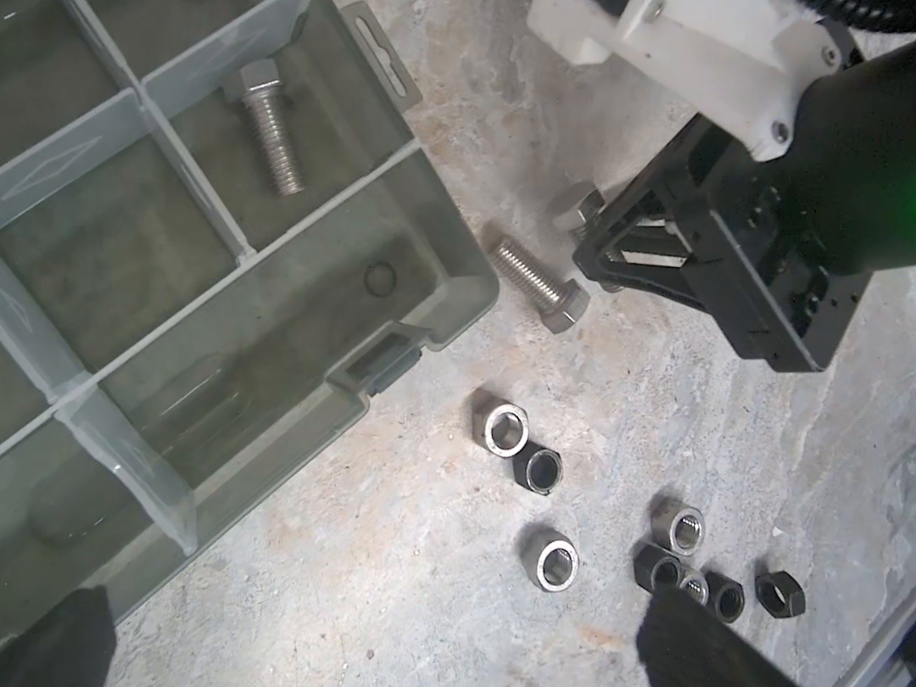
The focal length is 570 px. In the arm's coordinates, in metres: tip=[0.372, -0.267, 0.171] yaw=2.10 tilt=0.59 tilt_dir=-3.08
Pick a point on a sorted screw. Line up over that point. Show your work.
Sorted screw: at (266, 127)
Going straight down, the gripper lands at: (266, 433)
Offset right in the picture ~ -0.003 m
Offset up in the picture ~ 0.119 m
Picture right, in the arm's axes = (cos(yaw), sin(yaw)) = (cos(2.10), sin(2.10)) = (-0.505, 0.863)
Picture up, in the arm's axes = (-sin(yaw), cos(yaw)) = (-0.863, -0.505)
Move = offset right * picture right + offset up * picture up = -0.003 * (-0.505, 0.863) + 0.119 * (-0.863, -0.505) = (-0.101, -0.063) m
New position = tip + move = (0.372, -0.267) + (-0.101, -0.063) = (0.271, -0.330) m
Distance to move = sqrt((-0.101)**2 + (-0.063)**2) = 0.119 m
Lined up to begin with (within 0.02 m)? 0.119 >= 0.02, so no
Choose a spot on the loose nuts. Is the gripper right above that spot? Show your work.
Loose nuts: at (504, 431)
Going straight down, the gripper lands at: (266, 433)
Offset right in the picture ~ 0.115 m
Offset up in the picture ~ -0.006 m
Picture right, in the arm's axes = (cos(yaw), sin(yaw)) = (cos(2.10), sin(2.10)) = (-0.505, 0.863)
Picture up, in the arm's axes = (-sin(yaw), cos(yaw)) = (-0.863, -0.505)
Move = offset right * picture right + offset up * picture up = 0.115 * (-0.505, 0.863) + (-0.006) * (-0.863, -0.505) = (-0.053, 0.102) m
New position = tip + move = (0.372, -0.267) + (-0.053, 0.102) = (0.319, -0.165) m
Distance to move = sqrt((-0.053)**2 + 0.102**2) = 0.115 m
Lined up (within 0.02 m)? 0.115 >= 0.02, so no
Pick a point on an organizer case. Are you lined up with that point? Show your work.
Organizer case: at (385, 242)
Going straight down, the gripper lands at: (266, 433)
Offset right in the picture ~ 0.053 m
Offset up in the picture ~ 0.078 m
Picture right, in the arm's axes = (cos(yaw), sin(yaw)) = (cos(2.10), sin(2.10)) = (-0.505, 0.863)
Picture up, in the arm's axes = (-sin(yaw), cos(yaw)) = (-0.863, -0.505)
Move = offset right * picture right + offset up * picture up = 0.053 * (-0.505, 0.863) + 0.078 * (-0.863, -0.505) = (-0.094, 0.006) m
New position = tip + move = (0.372, -0.267) + (-0.094, 0.006) = (0.278, -0.261) m
Distance to move = sqrt((-0.094)**2 + 0.006**2) = 0.094 m
Lined up (within 0.02 m)? 0.094 >= 0.02, so no
